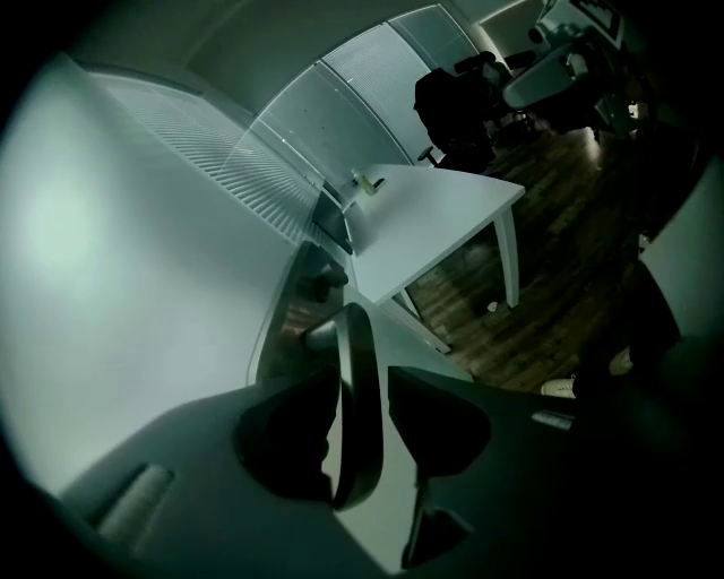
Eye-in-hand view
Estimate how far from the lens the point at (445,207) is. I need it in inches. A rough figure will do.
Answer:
20
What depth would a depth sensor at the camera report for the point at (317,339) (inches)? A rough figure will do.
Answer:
4
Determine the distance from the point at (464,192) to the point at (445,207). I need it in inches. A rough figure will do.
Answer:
3
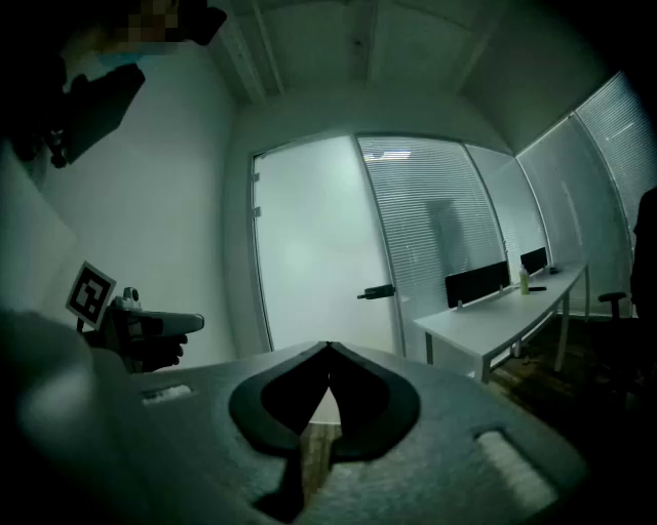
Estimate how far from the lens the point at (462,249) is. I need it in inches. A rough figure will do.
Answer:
40
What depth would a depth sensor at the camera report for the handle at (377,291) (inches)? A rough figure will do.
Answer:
34
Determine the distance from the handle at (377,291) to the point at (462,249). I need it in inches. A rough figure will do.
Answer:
33
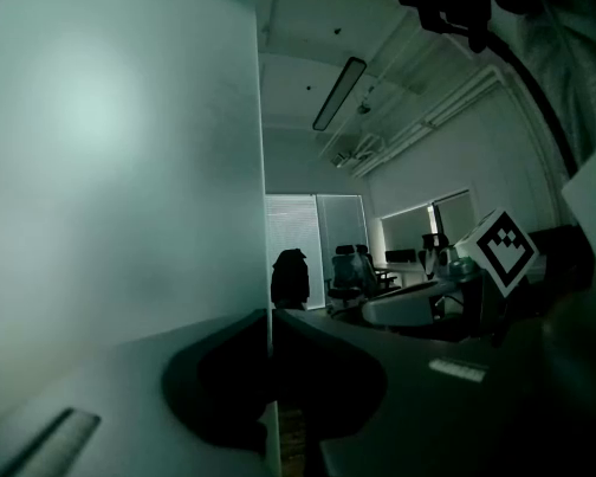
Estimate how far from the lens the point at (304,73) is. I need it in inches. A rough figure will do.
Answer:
82
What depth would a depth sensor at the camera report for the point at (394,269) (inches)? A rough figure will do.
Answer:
119
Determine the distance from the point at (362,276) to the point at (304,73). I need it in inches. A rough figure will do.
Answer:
133
